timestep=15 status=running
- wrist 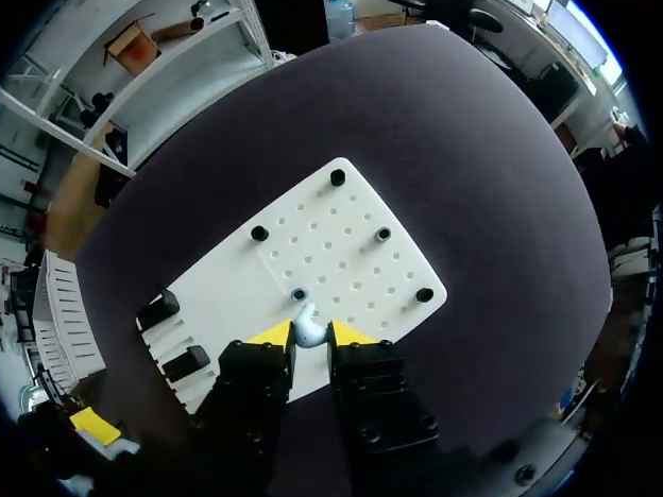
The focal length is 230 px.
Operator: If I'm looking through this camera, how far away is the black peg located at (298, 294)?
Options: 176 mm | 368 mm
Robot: 176 mm
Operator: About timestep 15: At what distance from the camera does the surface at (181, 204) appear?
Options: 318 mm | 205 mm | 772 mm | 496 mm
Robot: 205 mm
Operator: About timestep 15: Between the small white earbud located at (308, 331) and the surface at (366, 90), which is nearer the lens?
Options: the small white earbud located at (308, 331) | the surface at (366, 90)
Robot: the small white earbud located at (308, 331)
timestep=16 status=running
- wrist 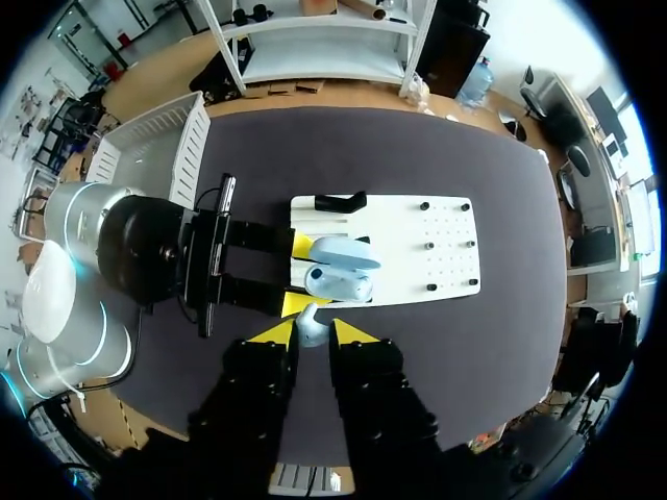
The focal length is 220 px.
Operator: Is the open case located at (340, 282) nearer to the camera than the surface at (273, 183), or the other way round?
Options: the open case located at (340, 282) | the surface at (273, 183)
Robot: the open case located at (340, 282)
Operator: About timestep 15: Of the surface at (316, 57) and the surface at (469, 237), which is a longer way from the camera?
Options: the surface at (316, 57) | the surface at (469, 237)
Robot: the surface at (316, 57)
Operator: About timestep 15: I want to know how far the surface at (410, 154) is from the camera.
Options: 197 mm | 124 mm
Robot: 197 mm
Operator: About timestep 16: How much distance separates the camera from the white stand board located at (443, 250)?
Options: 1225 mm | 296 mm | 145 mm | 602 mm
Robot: 296 mm
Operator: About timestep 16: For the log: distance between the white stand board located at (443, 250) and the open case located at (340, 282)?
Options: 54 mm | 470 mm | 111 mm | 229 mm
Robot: 229 mm
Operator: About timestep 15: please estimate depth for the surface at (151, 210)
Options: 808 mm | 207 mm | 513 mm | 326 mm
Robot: 207 mm
